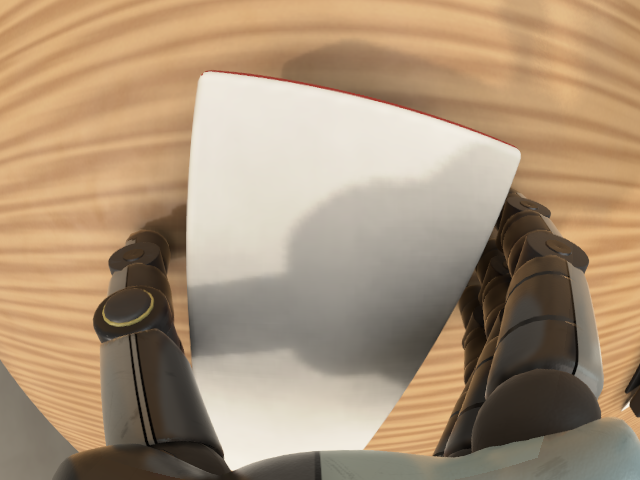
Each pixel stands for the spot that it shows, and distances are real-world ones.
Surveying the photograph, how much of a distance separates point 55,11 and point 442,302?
0.231 m

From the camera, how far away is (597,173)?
0.143 m

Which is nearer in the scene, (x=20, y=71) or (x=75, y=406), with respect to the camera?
(x=20, y=71)

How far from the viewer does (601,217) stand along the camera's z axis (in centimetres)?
15.7

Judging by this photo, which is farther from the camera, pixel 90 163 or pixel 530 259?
pixel 90 163

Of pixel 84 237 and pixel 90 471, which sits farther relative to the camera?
pixel 84 237

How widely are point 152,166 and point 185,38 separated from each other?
0.212ft

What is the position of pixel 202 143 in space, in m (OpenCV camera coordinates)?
(-0.030, -0.024, 0.075)

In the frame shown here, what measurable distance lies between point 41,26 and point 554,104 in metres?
0.281

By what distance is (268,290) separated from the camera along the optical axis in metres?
0.096

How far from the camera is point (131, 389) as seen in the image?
65mm

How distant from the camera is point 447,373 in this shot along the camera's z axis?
218mm

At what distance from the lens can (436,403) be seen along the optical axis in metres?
0.238

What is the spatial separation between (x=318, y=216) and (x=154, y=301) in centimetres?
6.4

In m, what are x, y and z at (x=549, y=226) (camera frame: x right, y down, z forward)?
(0.084, -0.005, 0.097)

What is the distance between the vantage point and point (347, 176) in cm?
8.0

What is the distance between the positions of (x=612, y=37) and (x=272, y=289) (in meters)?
0.225

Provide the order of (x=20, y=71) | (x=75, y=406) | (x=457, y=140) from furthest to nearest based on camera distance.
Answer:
(x=75, y=406), (x=20, y=71), (x=457, y=140)

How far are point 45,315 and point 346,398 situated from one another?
0.252 m

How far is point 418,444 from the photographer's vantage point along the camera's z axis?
0.276 meters

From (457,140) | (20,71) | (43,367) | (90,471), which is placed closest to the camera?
(90,471)

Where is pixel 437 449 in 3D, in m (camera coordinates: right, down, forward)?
(0.042, 0.074, 0.092)

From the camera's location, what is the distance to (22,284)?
182 mm
